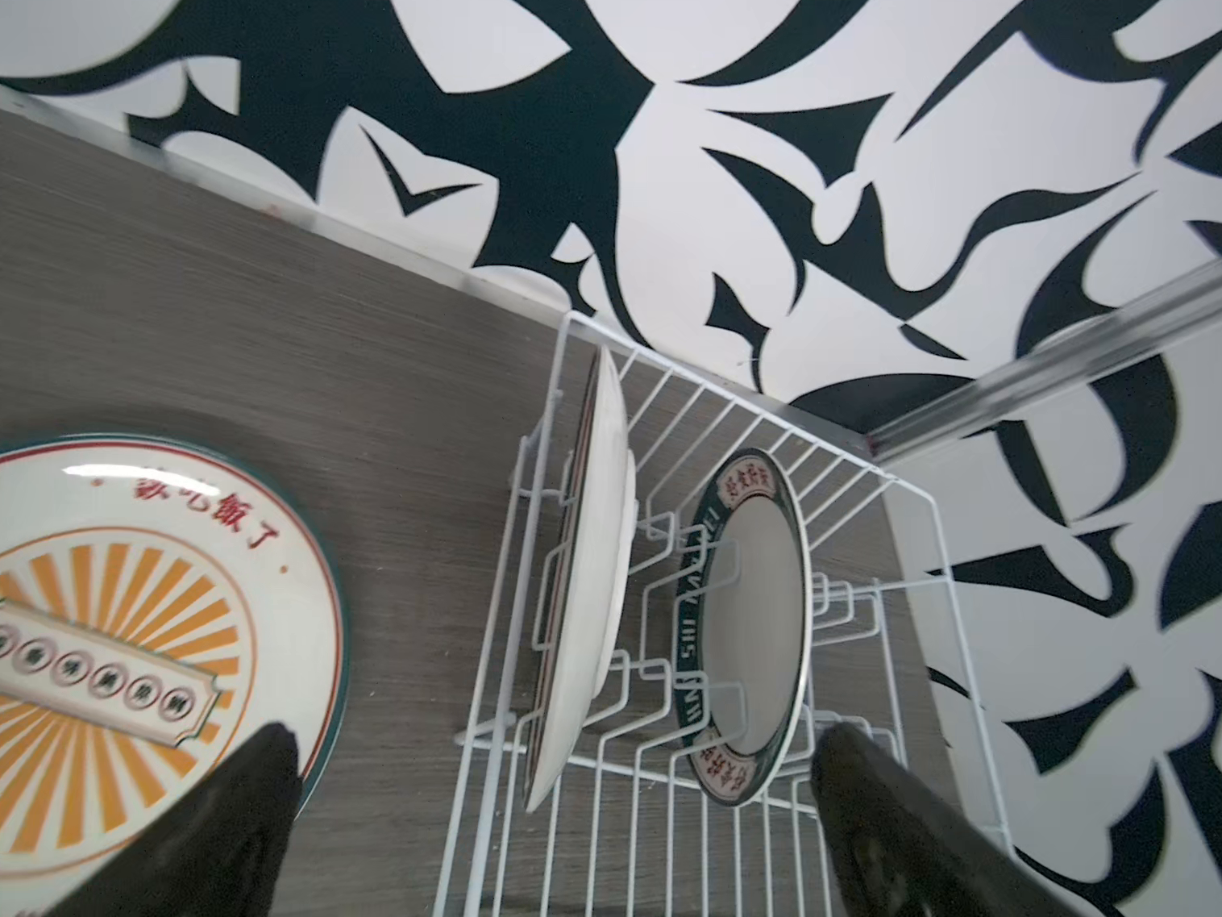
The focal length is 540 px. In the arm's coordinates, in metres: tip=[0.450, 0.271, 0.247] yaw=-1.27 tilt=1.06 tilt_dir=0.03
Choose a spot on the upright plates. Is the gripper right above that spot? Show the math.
Upright plates: at (600, 578)
Spot straight below the gripper: (380, 771)
Offset right in the image ≈ 0.034 m
Offset up in the image ≈ 0.050 m
Image right, in the arm's axes = (cos(yaw), sin(yaw)) = (cos(-1.27), sin(-1.27)) = (0.296, -0.955)
Image up, in the arm's axes = (-sin(yaw), cos(yaw)) = (0.955, 0.296)
Move = offset right × image right + offset up × image up = 0.034 × (0.296, -0.955) + 0.050 × (0.955, 0.296) = (0.058, -0.018) m
Target = tip + move = (0.450, 0.271) + (0.058, -0.018) = (0.508, 0.253) m
Distance to move = √(0.058² + (-0.018)²) = 0.061 m
Lined up (within 0.02 m)? 0.061 ≥ 0.02, so no
